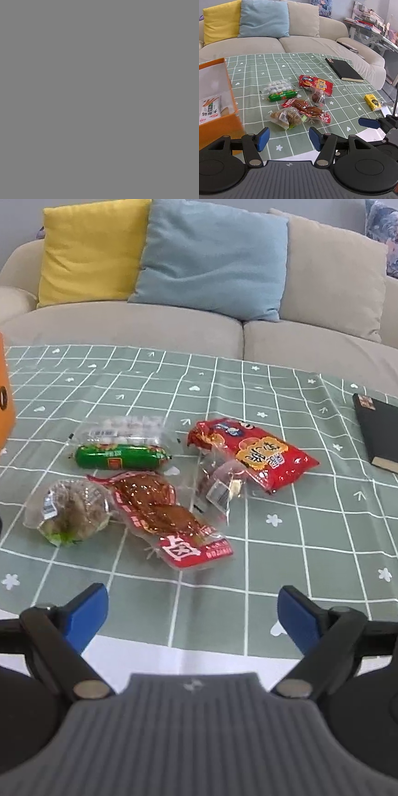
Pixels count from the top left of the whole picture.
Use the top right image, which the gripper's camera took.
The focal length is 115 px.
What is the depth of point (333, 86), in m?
0.403
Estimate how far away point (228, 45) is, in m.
0.637
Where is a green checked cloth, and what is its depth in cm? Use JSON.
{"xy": [261, 67], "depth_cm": 45.9}
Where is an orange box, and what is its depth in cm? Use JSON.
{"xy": [216, 122], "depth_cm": 12.4}
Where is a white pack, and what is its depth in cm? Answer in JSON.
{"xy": [210, 110], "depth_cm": 23.7}
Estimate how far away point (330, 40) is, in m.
1.013
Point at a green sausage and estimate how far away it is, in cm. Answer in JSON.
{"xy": [282, 95], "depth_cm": 31.5}
